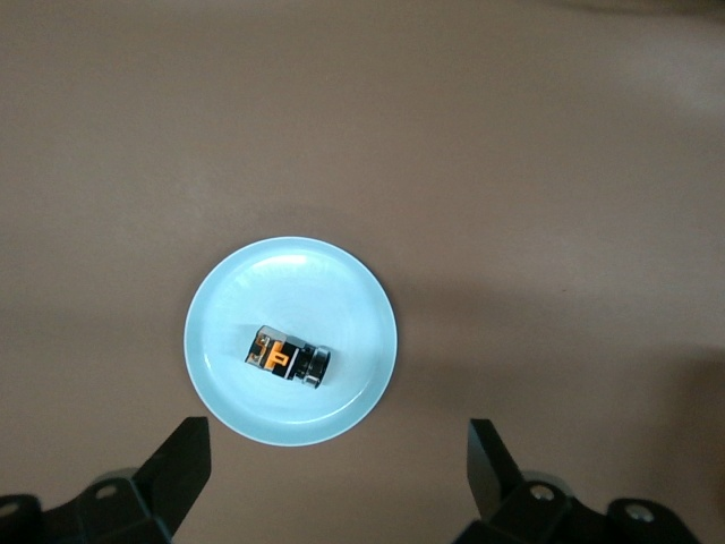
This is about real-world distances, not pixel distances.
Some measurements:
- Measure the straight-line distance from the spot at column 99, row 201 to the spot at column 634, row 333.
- 51.2 cm
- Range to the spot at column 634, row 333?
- 41.9 cm
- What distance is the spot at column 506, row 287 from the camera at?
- 41.1 cm
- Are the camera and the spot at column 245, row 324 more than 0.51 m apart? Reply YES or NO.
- NO
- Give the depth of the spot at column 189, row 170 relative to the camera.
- 39.1 cm
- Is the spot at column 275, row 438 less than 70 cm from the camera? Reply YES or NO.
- YES
